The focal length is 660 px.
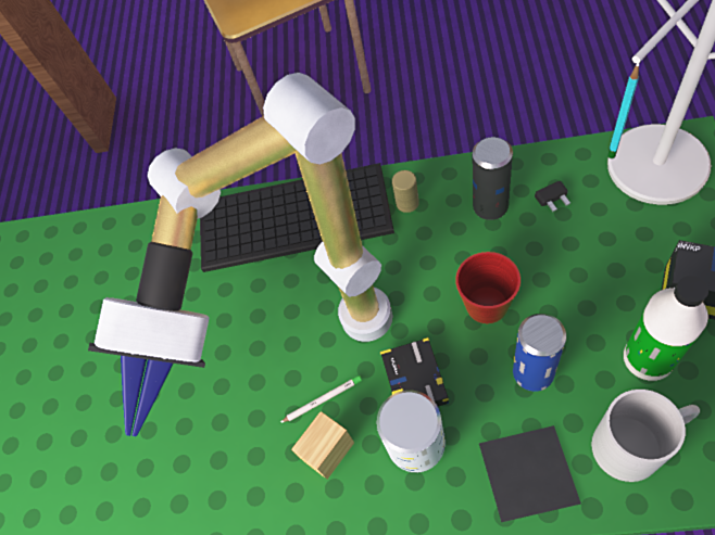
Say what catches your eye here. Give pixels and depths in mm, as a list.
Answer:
- keyboard [285, 220]: 1021 mm
- pen [323, 398]: 880 mm
- can [491, 177]: 885 mm

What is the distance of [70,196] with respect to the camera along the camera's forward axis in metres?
2.408

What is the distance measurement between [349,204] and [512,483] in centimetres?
40.1

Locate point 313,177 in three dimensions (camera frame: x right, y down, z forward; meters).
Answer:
(-0.041, -0.085, 0.621)

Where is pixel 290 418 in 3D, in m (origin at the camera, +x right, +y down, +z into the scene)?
(-0.089, 0.202, 0.875)

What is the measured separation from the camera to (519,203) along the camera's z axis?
988 mm

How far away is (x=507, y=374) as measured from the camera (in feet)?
2.834

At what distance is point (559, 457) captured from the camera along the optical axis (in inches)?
31.51

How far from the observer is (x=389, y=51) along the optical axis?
250.4 centimetres

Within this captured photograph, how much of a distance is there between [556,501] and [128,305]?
543mm

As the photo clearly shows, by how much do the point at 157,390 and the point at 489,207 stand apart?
519 millimetres

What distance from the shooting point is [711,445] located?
78.2cm

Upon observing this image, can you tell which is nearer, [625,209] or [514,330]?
[514,330]

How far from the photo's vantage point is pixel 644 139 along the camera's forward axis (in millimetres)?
991

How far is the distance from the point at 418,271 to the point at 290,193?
24.8cm

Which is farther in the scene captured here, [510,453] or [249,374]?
[249,374]

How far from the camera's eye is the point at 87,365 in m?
0.973
